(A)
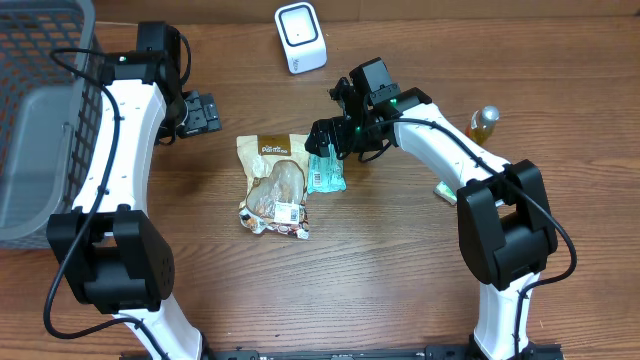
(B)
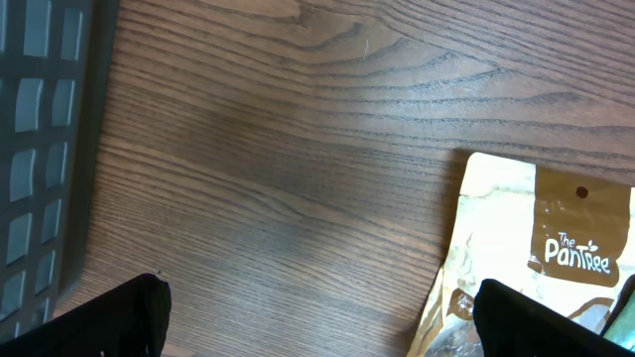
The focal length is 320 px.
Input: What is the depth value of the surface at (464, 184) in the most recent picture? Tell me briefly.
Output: Approximately 19.9 centimeters.
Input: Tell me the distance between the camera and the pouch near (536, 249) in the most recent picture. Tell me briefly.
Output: Maybe 19.0 centimeters.
